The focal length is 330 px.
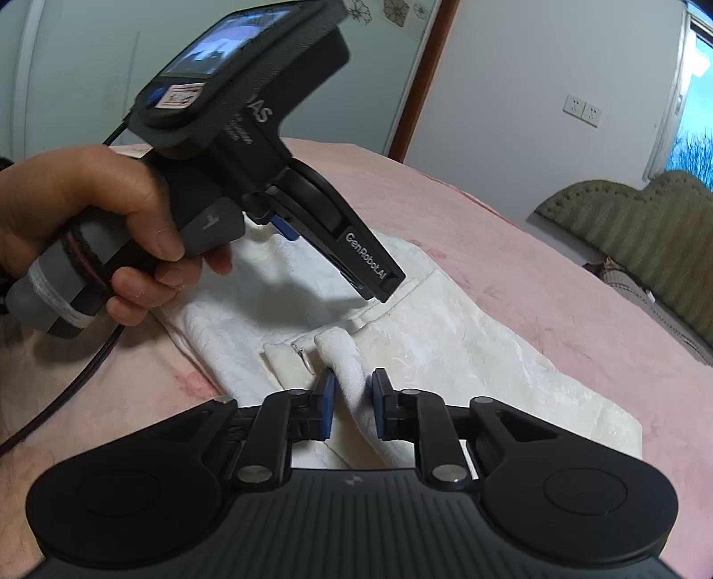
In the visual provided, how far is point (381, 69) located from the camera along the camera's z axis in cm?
118.8

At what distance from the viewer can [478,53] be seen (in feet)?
3.85

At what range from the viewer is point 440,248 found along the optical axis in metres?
0.42

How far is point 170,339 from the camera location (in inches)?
6.98

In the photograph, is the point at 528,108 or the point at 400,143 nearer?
the point at 528,108

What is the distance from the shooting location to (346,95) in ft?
3.81

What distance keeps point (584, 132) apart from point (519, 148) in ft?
1.04

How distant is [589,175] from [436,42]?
0.95m

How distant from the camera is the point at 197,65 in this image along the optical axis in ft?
0.34

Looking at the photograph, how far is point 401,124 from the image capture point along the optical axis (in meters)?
1.49

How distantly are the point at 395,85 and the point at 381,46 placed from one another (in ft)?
0.77

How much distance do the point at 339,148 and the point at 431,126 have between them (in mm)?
913

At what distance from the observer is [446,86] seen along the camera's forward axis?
4.372ft

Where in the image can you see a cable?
(64, 398)

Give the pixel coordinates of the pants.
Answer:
[467, 338]

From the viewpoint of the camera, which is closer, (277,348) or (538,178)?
(277,348)

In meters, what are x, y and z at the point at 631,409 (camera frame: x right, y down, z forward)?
(0.295, 0.117, 0.250)

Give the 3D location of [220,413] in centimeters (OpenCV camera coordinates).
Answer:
(-3.5, 3.0, 7.9)

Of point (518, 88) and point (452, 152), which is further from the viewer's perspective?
point (452, 152)
